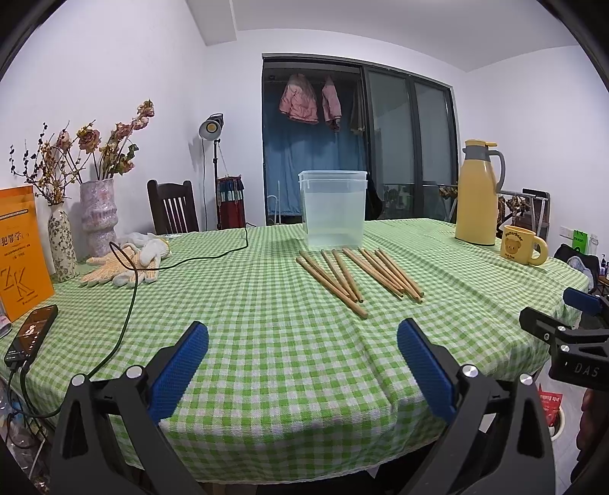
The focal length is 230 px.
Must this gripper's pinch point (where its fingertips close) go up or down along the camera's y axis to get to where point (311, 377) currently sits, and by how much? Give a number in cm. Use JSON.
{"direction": "down", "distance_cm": 6.0}

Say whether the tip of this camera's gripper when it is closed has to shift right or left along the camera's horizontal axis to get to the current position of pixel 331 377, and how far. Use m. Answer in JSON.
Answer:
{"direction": "right", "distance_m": 0.023}

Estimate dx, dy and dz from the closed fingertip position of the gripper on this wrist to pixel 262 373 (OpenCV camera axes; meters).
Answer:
(-0.032, 0.060, 0.040)

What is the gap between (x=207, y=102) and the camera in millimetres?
1674

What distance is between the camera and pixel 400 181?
2376 mm

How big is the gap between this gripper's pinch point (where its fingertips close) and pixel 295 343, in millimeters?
92

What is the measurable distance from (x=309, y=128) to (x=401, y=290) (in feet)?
11.092

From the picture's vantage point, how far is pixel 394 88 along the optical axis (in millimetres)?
2002

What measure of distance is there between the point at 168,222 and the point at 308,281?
2.665 feet

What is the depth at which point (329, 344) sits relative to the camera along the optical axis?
0.679 ft

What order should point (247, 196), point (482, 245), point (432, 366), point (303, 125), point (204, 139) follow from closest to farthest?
point (432, 366) → point (482, 245) → point (204, 139) → point (247, 196) → point (303, 125)

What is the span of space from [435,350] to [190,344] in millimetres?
107

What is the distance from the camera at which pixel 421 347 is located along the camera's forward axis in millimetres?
85

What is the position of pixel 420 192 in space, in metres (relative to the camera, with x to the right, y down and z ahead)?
(1.389, -0.745, 2.412)

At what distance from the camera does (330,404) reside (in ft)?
0.450

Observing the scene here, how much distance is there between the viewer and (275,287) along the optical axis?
13.28 inches

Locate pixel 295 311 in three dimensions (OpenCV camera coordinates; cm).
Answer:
(-0.7, 6.3, 26.7)

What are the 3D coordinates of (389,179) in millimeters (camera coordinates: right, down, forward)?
(974, -849, 2365)

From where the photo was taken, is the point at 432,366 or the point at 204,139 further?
the point at 204,139

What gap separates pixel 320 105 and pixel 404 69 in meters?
1.252

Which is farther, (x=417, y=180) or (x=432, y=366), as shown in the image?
(x=417, y=180)

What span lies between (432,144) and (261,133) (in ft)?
6.505

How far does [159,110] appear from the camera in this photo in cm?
98.5

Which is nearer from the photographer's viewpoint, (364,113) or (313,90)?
(364,113)

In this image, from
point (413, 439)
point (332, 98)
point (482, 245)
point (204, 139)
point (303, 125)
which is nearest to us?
point (413, 439)

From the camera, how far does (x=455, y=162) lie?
2.315 metres

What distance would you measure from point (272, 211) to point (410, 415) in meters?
3.386
